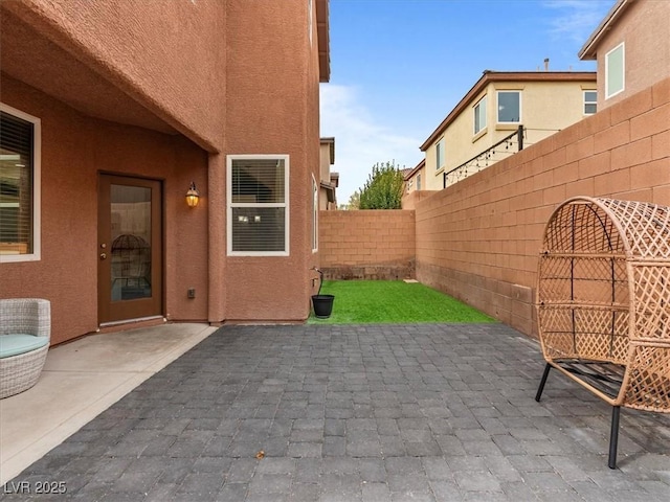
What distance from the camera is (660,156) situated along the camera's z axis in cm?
306

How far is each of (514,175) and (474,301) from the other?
2.72 metres

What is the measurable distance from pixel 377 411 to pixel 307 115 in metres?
5.09

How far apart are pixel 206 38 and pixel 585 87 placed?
547 inches

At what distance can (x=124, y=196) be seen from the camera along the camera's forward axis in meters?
5.45

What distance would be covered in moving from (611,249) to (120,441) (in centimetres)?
437

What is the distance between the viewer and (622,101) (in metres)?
3.44

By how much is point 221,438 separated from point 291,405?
0.67m

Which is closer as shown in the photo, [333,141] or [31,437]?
[31,437]

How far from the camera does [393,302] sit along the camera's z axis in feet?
25.2

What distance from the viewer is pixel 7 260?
3840 millimetres

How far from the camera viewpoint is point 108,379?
3.42 metres

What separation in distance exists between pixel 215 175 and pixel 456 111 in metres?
12.7

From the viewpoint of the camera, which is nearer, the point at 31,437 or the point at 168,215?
the point at 31,437

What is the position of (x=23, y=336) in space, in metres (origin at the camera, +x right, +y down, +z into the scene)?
(-3.08, 0.85, 3.35)

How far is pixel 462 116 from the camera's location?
14.8 meters

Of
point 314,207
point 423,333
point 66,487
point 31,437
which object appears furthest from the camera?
point 314,207

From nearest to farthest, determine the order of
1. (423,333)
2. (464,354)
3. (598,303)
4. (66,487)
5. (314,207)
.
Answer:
(66,487) → (598,303) → (464,354) → (423,333) → (314,207)

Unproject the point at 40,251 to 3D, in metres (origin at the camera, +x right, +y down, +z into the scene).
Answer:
(-3.67, 0.01, 4.21)

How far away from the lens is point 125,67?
9.86 ft

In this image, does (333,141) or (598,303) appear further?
(333,141)

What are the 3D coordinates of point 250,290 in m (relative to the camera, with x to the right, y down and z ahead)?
(-1.44, 0.67, 5.78)

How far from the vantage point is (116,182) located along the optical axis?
5.35 metres
